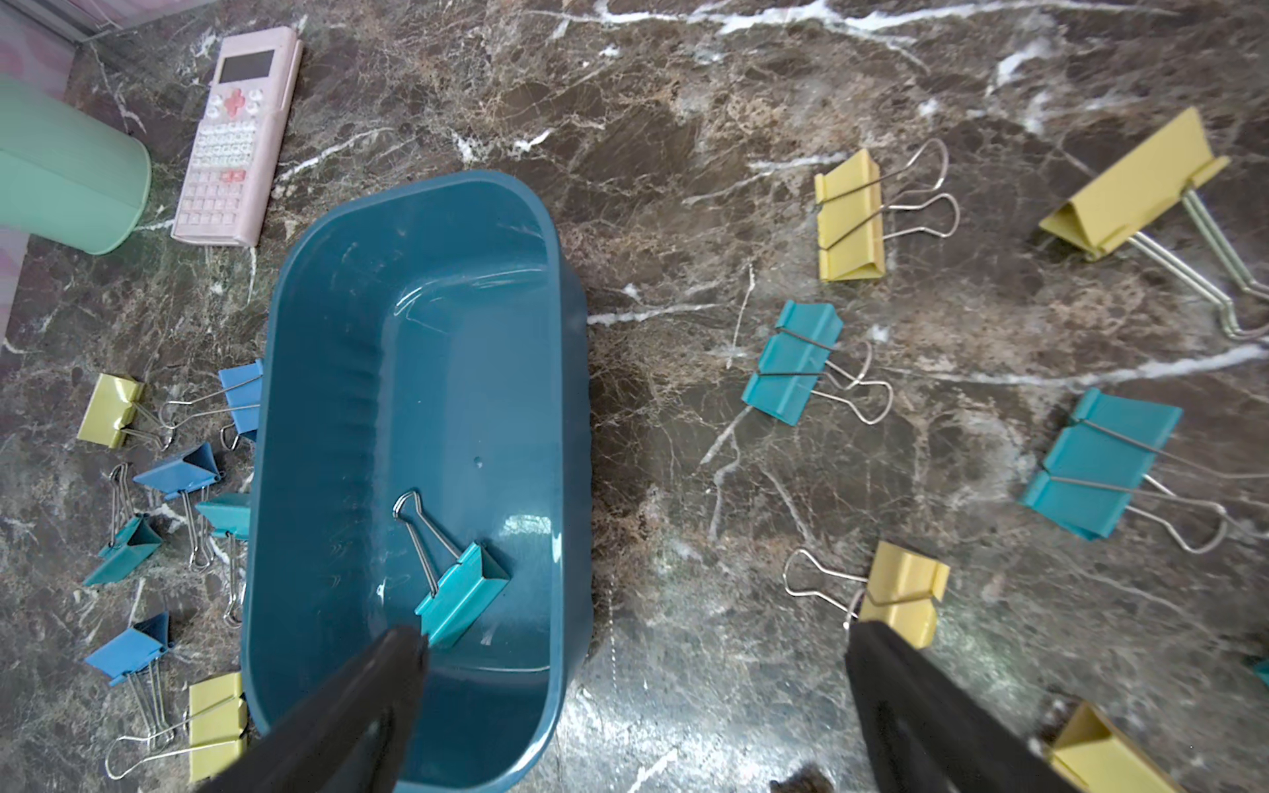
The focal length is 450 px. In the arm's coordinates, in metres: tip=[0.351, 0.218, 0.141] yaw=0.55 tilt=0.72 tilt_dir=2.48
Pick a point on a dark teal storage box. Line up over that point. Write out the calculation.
Dark teal storage box: at (413, 385)
Going straight down, the gripper lands at: (710, 566)
Gap right in the image ≈ -0.177 m
Gap up in the image ≈ 0.092 m
Image right, in the arm's axes = (cos(yaw), sin(yaw)) = (cos(0.55), sin(0.55)) = (0.853, 0.523)
Image up, in the arm's axes = (-sin(yaw), cos(yaw)) = (-0.523, 0.853)
Move = gap right * image right + gap up * image up = -0.177 * (0.853, 0.523) + 0.092 * (-0.523, 0.853) = (-0.199, -0.014) m
New position = tip + move = (0.351, 0.218) + (-0.199, -0.014) = (0.152, 0.204) m
Distance to move = sqrt((-0.199)^2 + (-0.014)^2) = 0.199 m
Lined up already (within 0.02 m)? 0.199 >= 0.02, so no
